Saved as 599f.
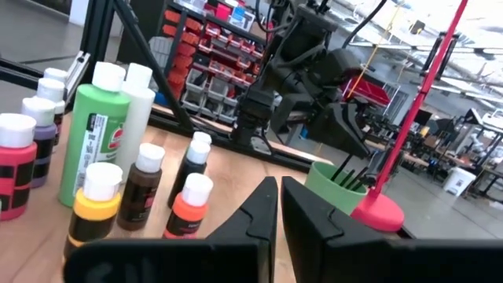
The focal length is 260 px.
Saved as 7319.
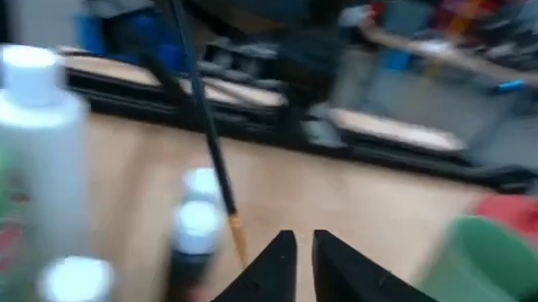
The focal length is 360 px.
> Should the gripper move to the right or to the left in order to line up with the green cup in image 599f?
right
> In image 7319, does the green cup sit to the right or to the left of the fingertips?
right
